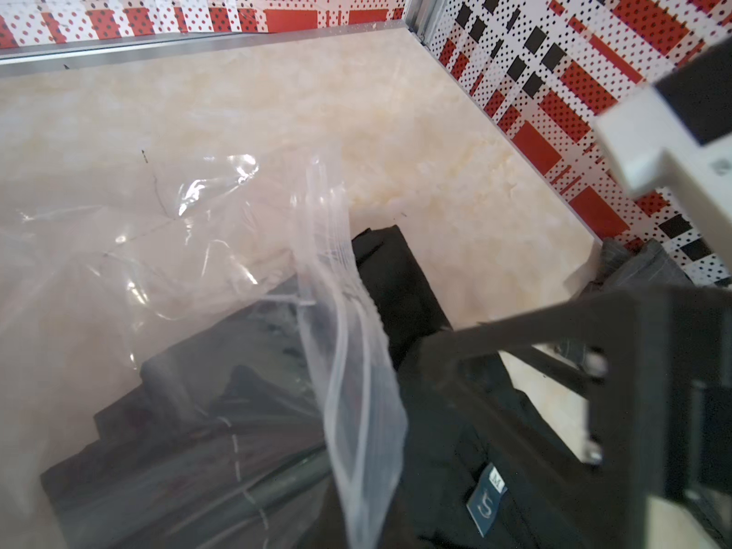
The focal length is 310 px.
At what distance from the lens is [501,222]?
1.020 feet

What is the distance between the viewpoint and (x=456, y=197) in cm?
30.9

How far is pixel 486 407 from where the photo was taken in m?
0.11

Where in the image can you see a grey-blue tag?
(487, 497)

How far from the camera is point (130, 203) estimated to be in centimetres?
21.5

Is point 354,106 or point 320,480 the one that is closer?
point 320,480

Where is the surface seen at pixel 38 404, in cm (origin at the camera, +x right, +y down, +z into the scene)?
(-17.1, 6.3, 15.7)

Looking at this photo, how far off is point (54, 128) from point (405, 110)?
31.0cm

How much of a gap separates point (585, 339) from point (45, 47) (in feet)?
1.46

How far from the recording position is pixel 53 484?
5.72 inches

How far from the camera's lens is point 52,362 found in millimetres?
166

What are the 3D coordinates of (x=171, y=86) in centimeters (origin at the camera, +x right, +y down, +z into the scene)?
(-17.4, -15.7, 26.9)

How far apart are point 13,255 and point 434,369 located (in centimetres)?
25.2

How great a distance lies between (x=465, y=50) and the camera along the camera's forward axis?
45.0 centimetres

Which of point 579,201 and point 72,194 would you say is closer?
point 72,194

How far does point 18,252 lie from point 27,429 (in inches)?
3.93

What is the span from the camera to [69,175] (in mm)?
211

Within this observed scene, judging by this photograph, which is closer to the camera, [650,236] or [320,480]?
[320,480]
